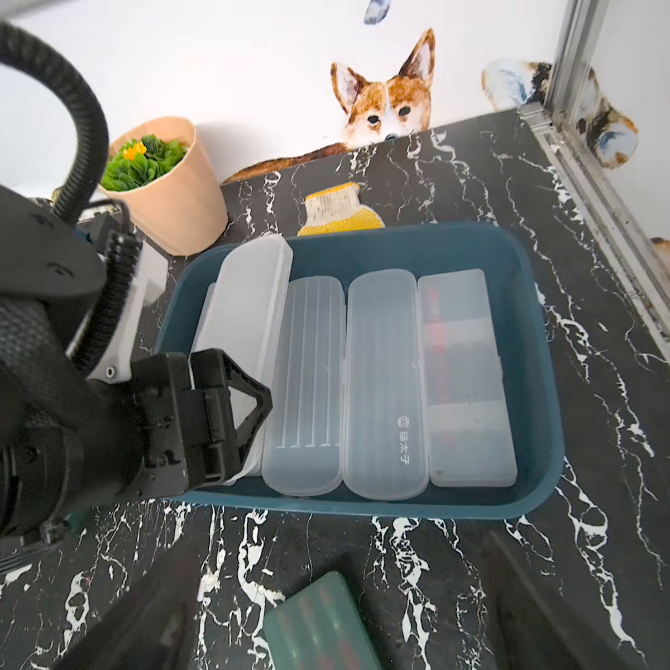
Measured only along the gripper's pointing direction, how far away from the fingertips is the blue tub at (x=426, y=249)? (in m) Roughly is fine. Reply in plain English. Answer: Moving straight along its axis, the tool tip reaches the level of the blue tub at (x=426, y=249) after 0.32 m.
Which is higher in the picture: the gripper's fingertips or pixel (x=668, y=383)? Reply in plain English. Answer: Pixel (x=668, y=383) is higher in the picture.
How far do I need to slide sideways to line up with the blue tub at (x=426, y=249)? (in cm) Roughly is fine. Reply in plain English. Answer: To line the gripper up with the blue tub at (x=426, y=249), it needs to move 8 cm to the right.
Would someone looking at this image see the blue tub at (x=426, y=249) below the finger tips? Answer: No.
